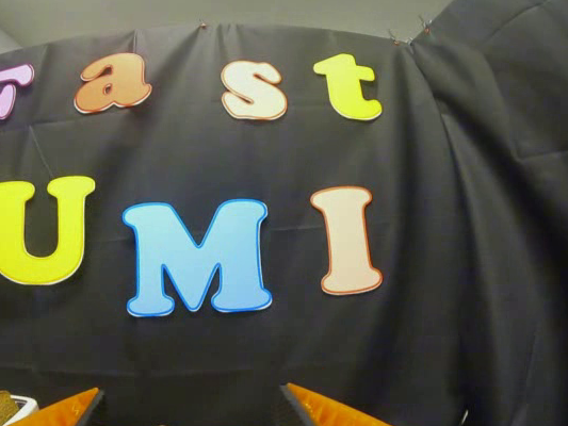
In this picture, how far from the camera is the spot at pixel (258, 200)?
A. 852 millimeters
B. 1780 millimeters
A

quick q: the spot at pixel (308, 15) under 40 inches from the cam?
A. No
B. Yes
A

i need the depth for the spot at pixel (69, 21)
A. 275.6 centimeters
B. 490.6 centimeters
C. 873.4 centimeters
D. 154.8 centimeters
D

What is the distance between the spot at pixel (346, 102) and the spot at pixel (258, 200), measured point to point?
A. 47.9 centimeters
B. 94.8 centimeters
A

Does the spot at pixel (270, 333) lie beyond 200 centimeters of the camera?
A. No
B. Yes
A

